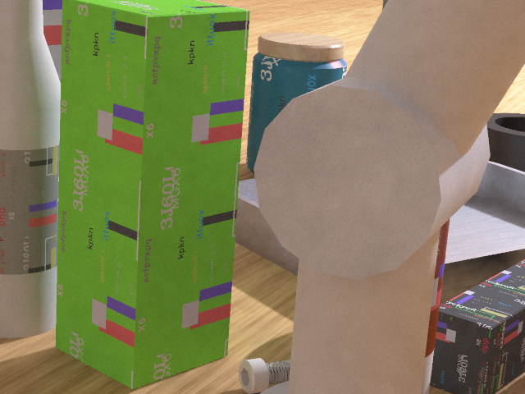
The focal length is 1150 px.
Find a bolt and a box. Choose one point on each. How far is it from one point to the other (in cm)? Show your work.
Bolt: at (262, 374), depth ≈ 62.3 cm
Box: at (148, 183), depth ≈ 59.6 cm
Offset in the image plane ≈ 11.9 cm
Depth offset = 62.3 − 59.6 = 2.7 cm
Straight-line distance = √(offset in the image plane² + depth offset²) = √(11.9² + 2.7²) = 12.2 cm
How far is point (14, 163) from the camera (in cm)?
65.0
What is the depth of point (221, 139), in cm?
62.7
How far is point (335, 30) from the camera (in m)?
2.055
